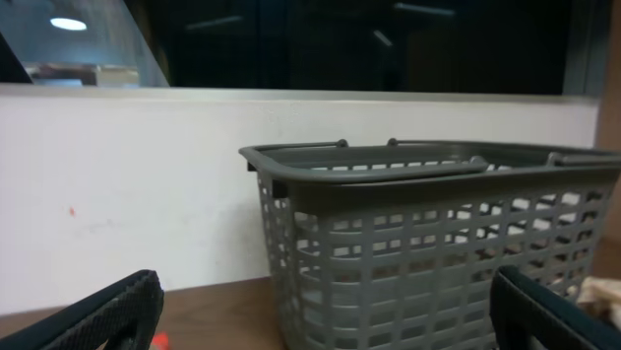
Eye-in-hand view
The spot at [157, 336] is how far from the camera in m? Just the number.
0.085
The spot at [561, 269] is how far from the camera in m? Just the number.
0.348
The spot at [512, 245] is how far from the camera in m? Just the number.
0.320
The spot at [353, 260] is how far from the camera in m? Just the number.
0.258
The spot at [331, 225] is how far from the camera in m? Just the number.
0.248
